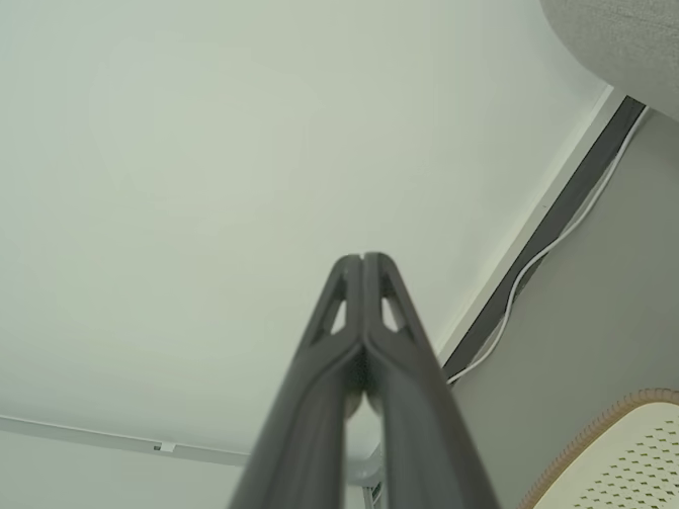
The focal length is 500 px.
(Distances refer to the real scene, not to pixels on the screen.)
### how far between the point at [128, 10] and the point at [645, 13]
48.0 centimeters.

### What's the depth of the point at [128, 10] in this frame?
50.5 centimeters.

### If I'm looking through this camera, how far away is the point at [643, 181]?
53.8 centimeters.

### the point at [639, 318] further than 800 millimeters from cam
No.

